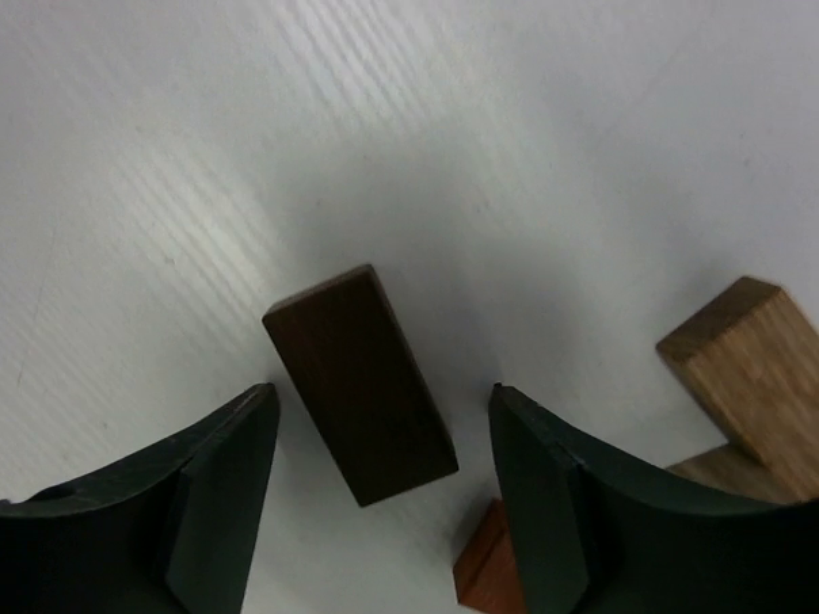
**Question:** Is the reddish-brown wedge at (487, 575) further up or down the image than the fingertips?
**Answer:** The reddish-brown wedge at (487, 575) is further down in the image.

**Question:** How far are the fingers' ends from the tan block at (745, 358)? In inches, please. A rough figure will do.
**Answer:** Around 4 inches, I'd say.

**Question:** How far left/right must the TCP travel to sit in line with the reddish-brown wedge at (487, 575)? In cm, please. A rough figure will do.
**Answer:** Around 3 centimetres to the right.

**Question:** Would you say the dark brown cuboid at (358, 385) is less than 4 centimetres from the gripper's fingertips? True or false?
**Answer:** true

